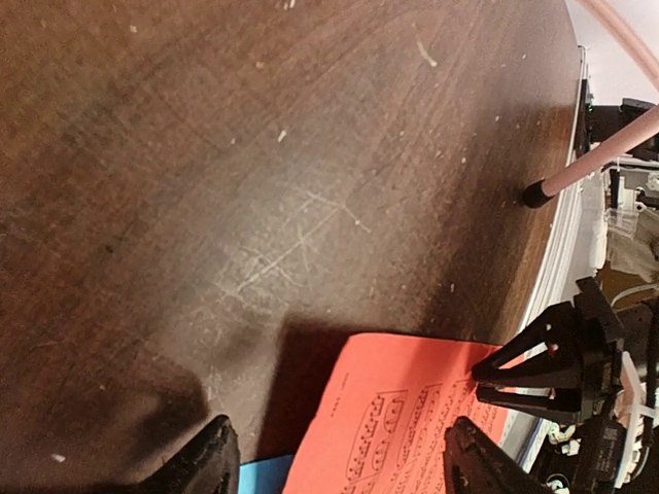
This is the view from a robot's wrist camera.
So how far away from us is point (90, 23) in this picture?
58 mm

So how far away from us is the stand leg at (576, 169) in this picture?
196 mm

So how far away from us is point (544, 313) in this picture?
216 mm

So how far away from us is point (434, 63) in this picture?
152 mm

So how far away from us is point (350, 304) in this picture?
136 mm

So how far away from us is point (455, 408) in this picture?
225 mm

